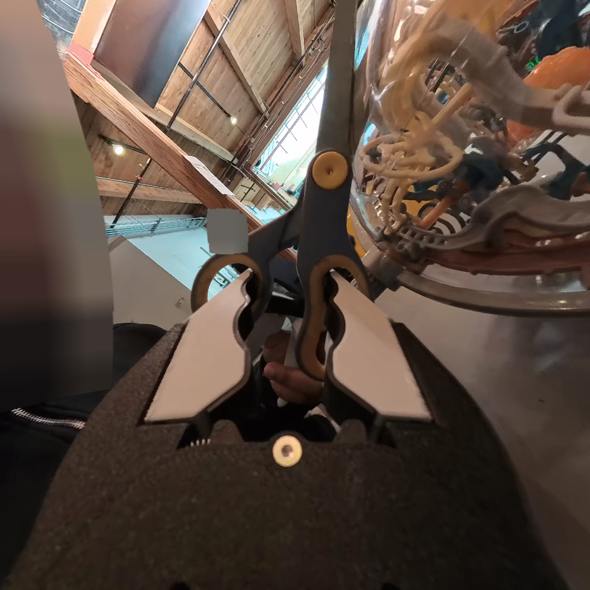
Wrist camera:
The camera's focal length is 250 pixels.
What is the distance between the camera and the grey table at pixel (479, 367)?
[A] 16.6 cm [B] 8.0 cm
A
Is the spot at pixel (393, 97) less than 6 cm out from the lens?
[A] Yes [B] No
B
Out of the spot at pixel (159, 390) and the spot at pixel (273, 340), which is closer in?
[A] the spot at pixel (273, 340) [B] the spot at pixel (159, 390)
B
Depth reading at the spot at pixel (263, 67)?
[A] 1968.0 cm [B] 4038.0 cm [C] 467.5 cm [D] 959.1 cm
C
